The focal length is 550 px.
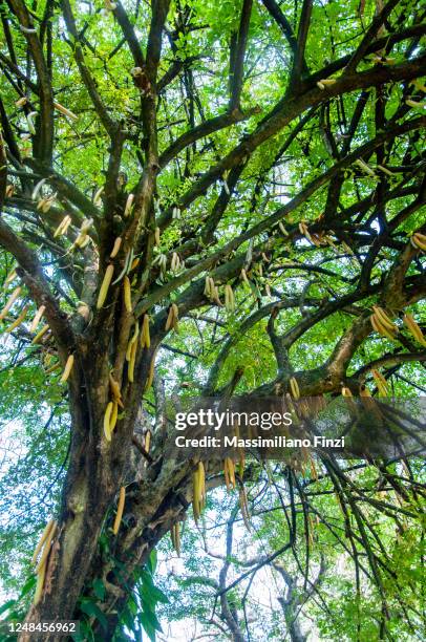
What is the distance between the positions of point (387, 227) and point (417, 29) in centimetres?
87

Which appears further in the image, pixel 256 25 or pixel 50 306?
pixel 256 25

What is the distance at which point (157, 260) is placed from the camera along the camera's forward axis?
260cm

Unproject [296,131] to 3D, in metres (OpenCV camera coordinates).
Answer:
(0.46, -1.05, 3.03)

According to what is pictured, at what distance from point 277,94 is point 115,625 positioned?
3.37 meters

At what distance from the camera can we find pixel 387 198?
2.88 metres

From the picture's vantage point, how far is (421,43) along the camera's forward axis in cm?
285

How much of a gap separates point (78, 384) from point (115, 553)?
2.64 feet

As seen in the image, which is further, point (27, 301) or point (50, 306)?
point (27, 301)

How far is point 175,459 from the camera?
8.92 feet

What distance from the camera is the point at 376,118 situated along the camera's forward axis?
2789 mm

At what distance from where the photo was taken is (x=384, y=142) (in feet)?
8.77

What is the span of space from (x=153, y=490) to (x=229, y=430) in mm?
462

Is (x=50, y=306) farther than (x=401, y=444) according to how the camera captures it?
No

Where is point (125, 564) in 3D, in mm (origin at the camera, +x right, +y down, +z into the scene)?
(-392, 1091, 2438)

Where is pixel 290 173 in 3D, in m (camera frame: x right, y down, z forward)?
(0.66, -1.27, 4.69)

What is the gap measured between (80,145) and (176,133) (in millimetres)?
804

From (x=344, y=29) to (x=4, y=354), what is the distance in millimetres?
3734

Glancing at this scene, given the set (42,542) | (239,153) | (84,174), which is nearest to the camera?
(42,542)

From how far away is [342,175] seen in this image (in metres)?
2.97

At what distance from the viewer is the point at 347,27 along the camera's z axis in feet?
11.0

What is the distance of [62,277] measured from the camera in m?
3.66

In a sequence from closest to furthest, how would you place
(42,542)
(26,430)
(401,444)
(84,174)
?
(42,542) < (401,444) < (84,174) < (26,430)
